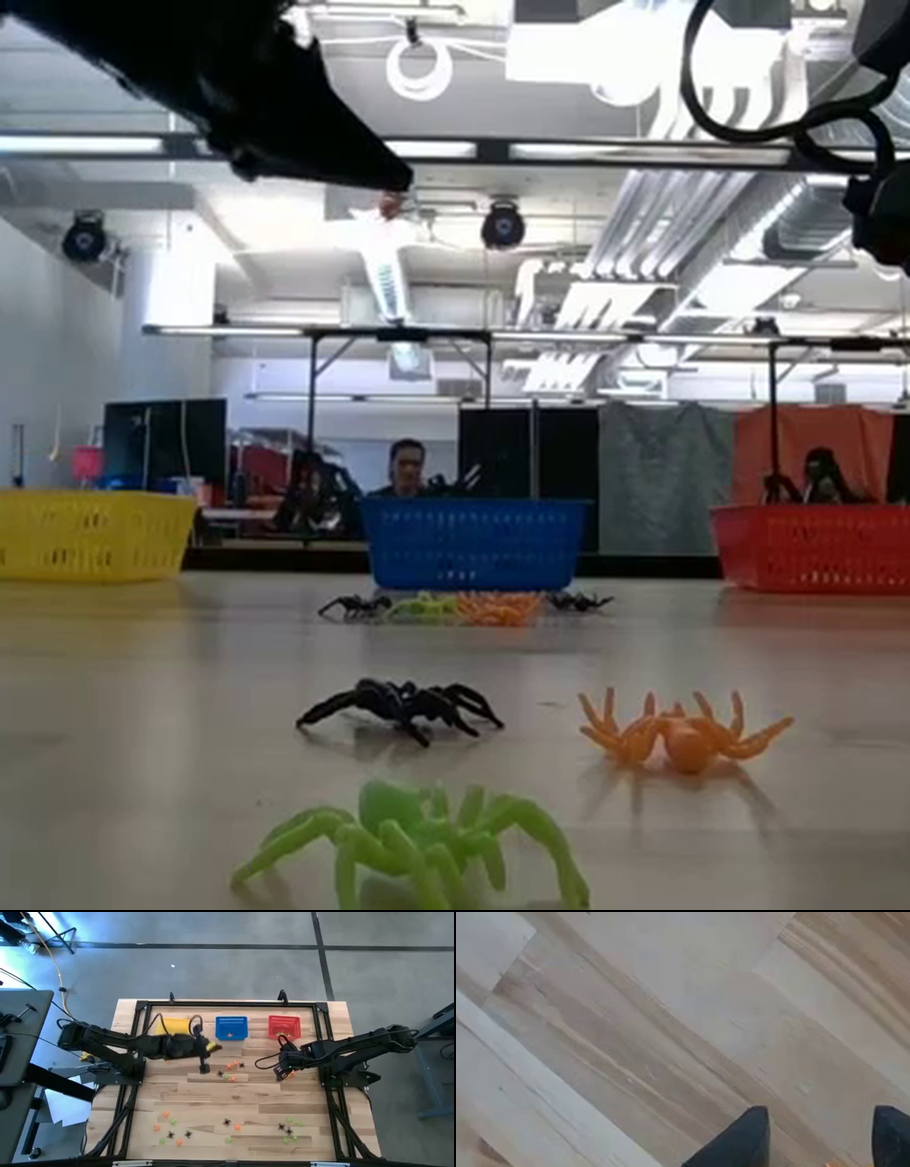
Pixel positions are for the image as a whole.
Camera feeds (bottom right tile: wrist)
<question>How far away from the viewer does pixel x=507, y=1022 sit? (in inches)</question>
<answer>9.0 in</answer>
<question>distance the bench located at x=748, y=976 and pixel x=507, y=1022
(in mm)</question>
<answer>110 mm</answer>
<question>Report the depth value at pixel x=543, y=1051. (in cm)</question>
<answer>22.2 cm</answer>
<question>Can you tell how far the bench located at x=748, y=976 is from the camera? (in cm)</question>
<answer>19.5 cm</answer>
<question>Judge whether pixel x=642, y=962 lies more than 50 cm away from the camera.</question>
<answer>No</answer>
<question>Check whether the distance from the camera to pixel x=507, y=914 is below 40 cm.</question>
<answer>Yes</answer>
